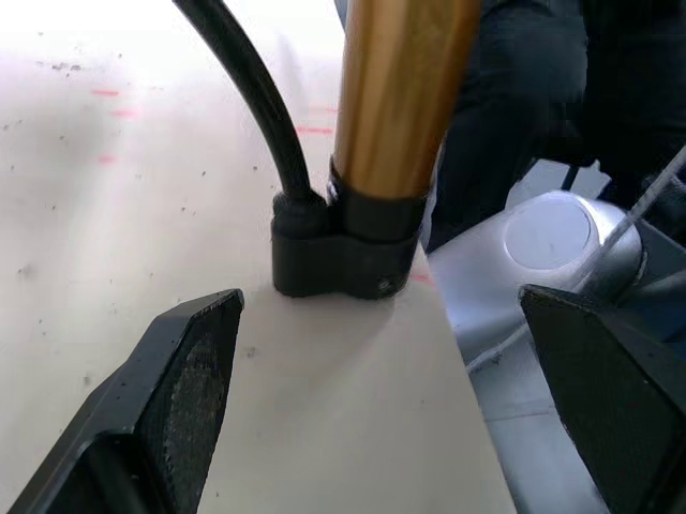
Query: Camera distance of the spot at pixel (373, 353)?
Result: 12.9 cm.
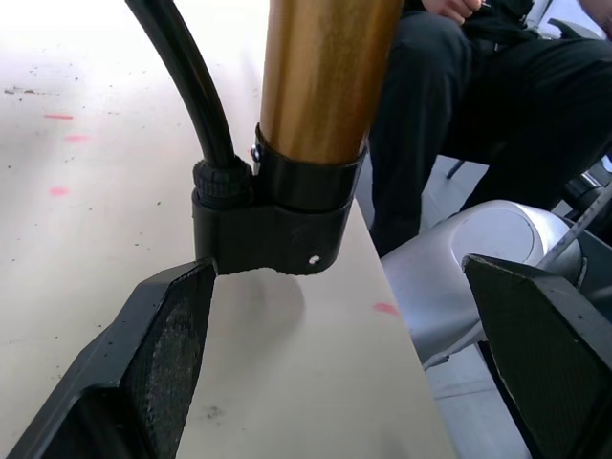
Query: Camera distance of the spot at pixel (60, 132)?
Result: 16.8 cm.
